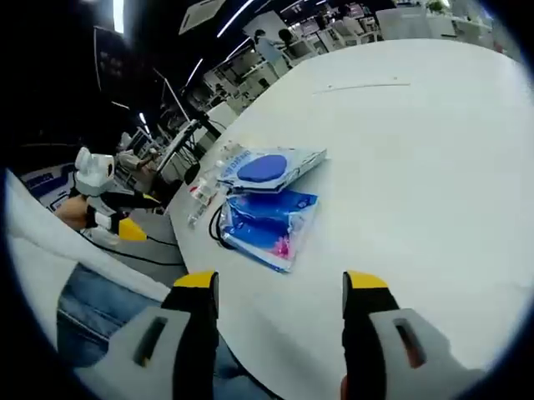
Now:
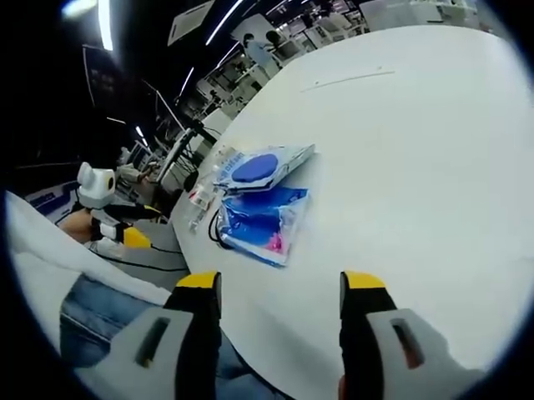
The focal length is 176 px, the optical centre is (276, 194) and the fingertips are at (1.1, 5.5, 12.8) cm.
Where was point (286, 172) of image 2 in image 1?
[296, 176]
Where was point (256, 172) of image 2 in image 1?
[264, 173]
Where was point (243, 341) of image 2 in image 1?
[240, 345]
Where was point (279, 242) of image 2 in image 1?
[285, 247]
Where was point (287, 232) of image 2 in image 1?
[295, 238]
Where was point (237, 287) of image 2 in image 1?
[237, 290]
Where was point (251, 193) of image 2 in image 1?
[258, 194]
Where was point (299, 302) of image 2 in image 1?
[301, 309]
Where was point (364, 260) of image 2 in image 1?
[368, 266]
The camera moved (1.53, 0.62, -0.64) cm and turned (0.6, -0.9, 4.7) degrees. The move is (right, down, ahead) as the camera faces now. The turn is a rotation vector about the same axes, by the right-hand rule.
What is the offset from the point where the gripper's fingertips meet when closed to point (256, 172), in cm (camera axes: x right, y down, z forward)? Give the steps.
Same point in image 1: (264, 173)
Lens distortion: small
With the camera's turn undone = (264, 173) rotated by (-0.6, 0.9, -4.7) degrees = (265, 176)
Disparity in x = 265 - 256 = 9 px, too small to triangulate
Depth by eye ~ 28.4 cm
Right of the camera = (x - centre x) * depth / focal length = (256 - 276) * 28.4 / 176 = -3.2 cm
Down from the camera = (y - centre y) * depth / focal length = (172 - 194) * 28.4 / 176 = -3.5 cm
From the fingertips = (right, down, depth) - fingertips = (-3.2, -3.5, 28.4) - (1.1, 5.5, 12.8) = (-4.3, -9.0, 15.6) cm
Between the fingers? no
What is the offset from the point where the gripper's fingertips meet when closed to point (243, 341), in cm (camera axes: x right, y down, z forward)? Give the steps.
Same point in image 1: (240, 345)
Lens distortion: too large to triangulate
Depth by eye ~ 16.1 cm
Right of the camera ~ -4.2 cm
Down from the camera ~ 18.6 cm
From the fingertips = (right, down, depth) - fingertips = (-4.2, 18.6, 16.1) - (1.1, 5.5, 12.8) = (-5.3, 13.1, 3.3) cm
Between the fingers? no
